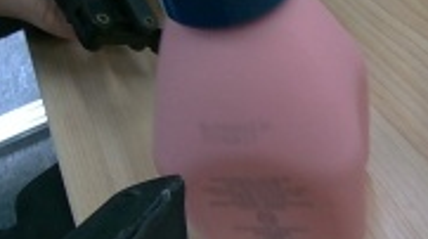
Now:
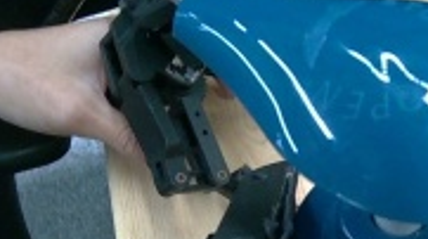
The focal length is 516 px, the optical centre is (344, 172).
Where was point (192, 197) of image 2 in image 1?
[128, 80]
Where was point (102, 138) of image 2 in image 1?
[19, 14]
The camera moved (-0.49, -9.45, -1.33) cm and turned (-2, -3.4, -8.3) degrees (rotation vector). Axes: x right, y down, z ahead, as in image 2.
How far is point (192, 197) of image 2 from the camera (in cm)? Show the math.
Same point in image 1: (128, 80)
Lens distortion: small
Corrected for the turn = (128, 80) rotated by (2, 3.4, 8.3) degrees = (178, 36)
Parallax in y = 36 − 197 = -161 px
Pixels from centre = 36 − 172 = -136 px
Depth = (focal length × move down − pixels from centre × move ahead) ÷ parallax = (516 × (-9.45) − (-136) × (-1.33)) ÷ (-161) = (-4876.2 − 180.88) ÷ (-161) = -5057.08 ÷ (-161) = 31.4 cm
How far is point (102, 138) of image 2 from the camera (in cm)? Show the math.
Same point in image 1: (19, 14)
Lens distortion: small
Corrected for the turn = (19, 14) rotated by (2, 3.4, 8.3) degrees = (83, -43)
Parallax in y = -43 − 138 = -181 px
Pixels from centre = -43 − 172 = -215 px
Depth = (focal length × move down − pixels from centre × move ahead) ÷ parallax = (516 × (-9.45) − (-215) × (-1.33)) ÷ (-181) = (-4876.2 − 285.95) ÷ (-181) = -5162.15 ÷ (-181) = 28.5 cm
